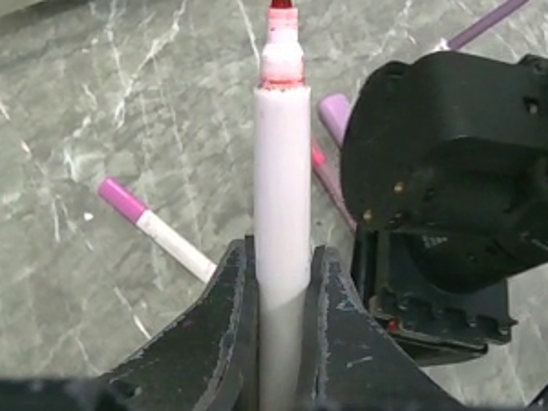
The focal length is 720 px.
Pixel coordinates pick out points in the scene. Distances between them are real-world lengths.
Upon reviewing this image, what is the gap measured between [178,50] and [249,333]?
1.414 feet

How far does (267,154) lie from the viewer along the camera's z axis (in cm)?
11.0

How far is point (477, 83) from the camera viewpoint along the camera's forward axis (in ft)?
0.765

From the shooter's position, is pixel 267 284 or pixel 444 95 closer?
pixel 267 284

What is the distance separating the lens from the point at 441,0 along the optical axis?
65.1cm

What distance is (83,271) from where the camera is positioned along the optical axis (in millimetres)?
408

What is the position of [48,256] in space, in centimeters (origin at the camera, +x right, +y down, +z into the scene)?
(-12.4, 2.8, 40.5)

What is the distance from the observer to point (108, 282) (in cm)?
41.0

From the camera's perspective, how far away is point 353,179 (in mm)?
263

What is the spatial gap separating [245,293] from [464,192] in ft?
0.500

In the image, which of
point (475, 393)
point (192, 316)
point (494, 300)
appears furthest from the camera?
point (475, 393)

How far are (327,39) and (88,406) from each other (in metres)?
0.552

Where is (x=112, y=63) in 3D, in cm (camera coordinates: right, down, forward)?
(-10.6, -9.5, 47.8)

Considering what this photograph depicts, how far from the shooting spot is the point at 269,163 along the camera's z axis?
111 millimetres

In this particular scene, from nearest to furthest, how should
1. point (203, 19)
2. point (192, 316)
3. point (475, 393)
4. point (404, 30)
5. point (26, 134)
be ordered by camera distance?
point (192, 316)
point (26, 134)
point (475, 393)
point (203, 19)
point (404, 30)

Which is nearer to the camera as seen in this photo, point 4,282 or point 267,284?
point 267,284

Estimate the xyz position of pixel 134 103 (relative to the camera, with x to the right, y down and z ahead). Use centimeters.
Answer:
(-9.0, -6.7, 47.1)

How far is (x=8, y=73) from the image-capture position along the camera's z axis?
44.6 centimetres

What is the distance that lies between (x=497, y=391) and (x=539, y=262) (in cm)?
20.7

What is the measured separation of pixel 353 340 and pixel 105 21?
44.3 cm

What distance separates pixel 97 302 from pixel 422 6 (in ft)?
1.326

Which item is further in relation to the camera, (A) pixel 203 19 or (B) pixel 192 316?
(A) pixel 203 19

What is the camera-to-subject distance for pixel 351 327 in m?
0.097
